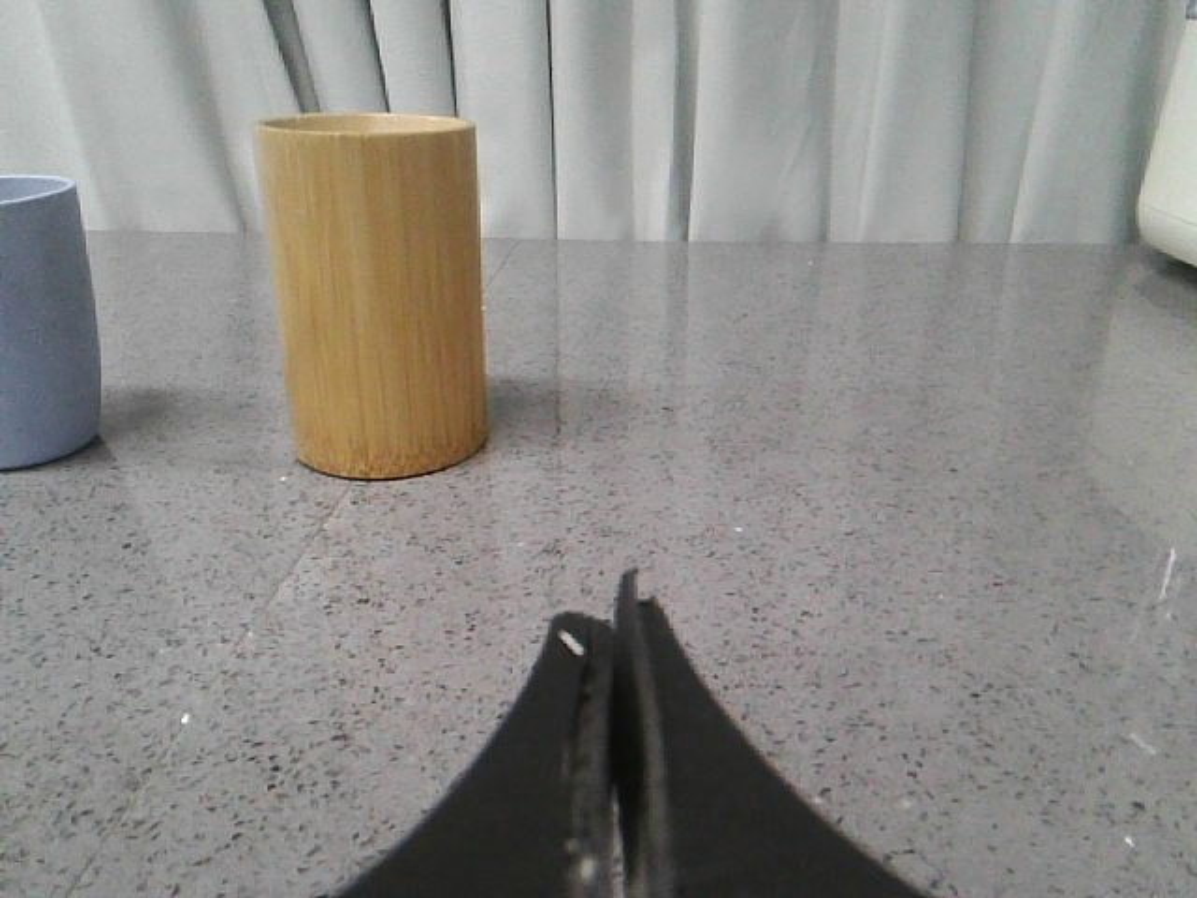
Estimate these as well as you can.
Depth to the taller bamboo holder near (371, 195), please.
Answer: Approximately 319 millimetres
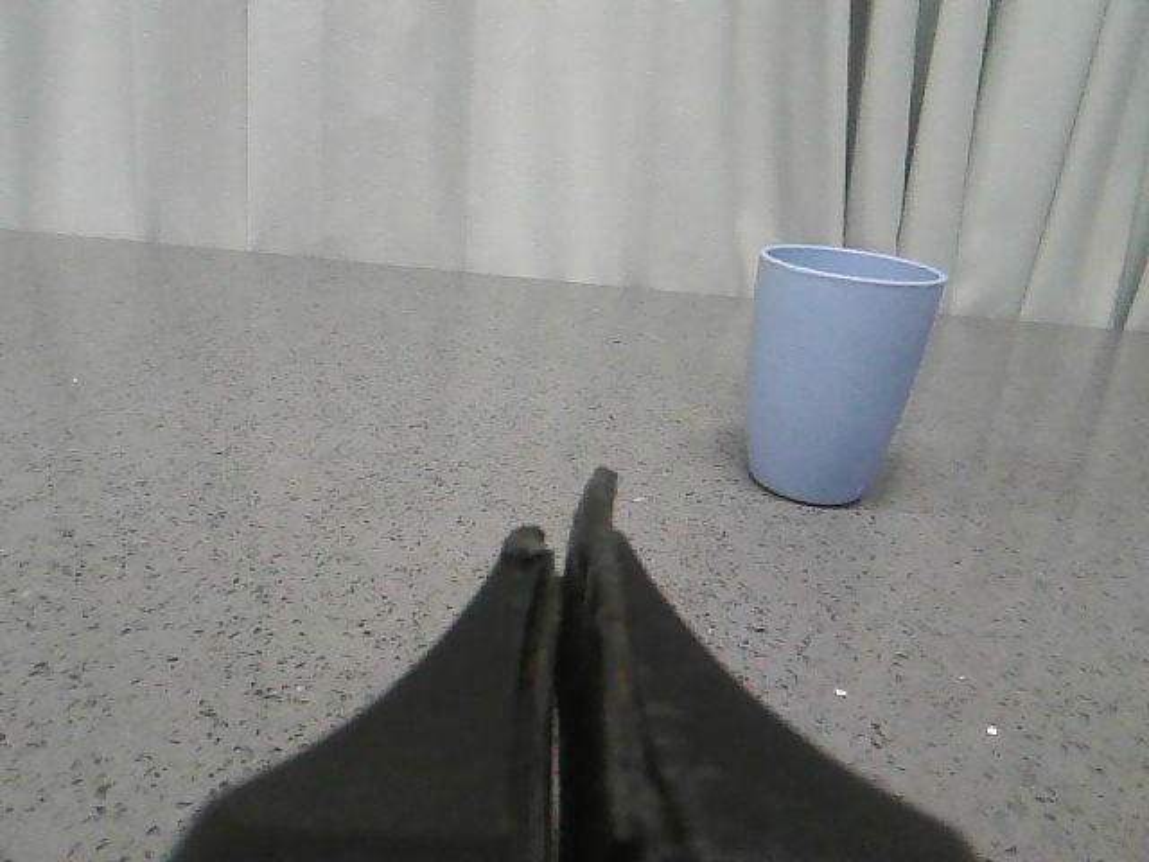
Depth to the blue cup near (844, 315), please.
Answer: Approximately 353 millimetres
